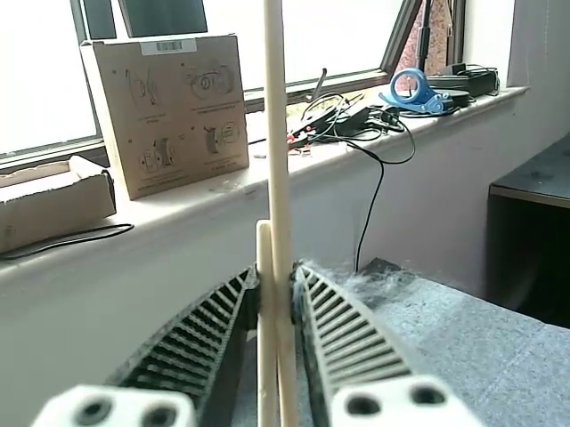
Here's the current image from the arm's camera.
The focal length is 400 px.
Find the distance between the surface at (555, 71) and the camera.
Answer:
approx. 1326 millimeters
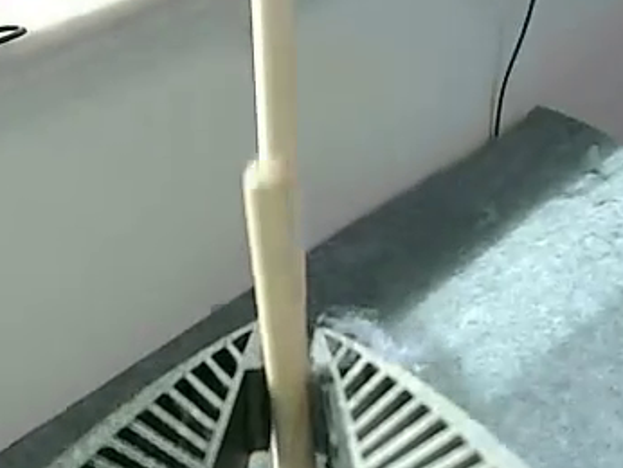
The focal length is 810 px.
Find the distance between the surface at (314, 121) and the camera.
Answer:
approx. 606 millimeters
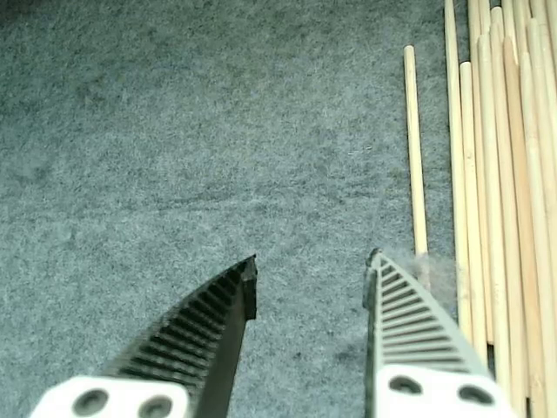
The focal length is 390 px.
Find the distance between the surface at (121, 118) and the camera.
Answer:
approx. 263 millimeters
